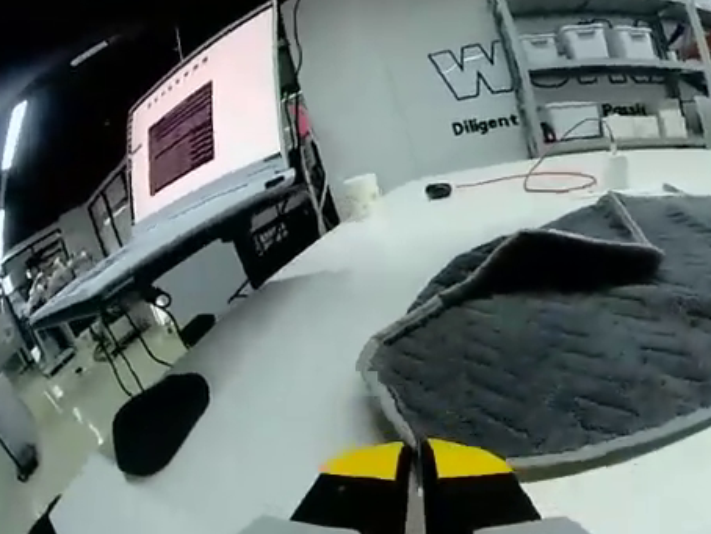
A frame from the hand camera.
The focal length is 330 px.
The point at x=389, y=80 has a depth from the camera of 237 centimetres.
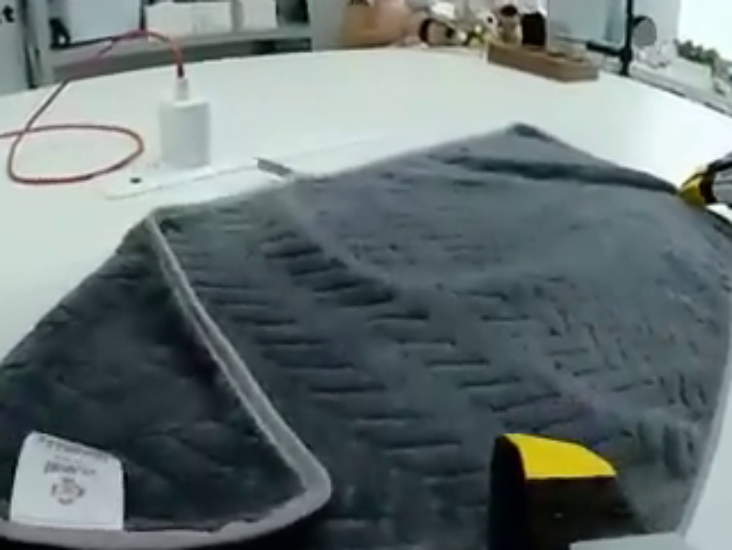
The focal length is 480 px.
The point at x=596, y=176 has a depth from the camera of 46 centimetres.
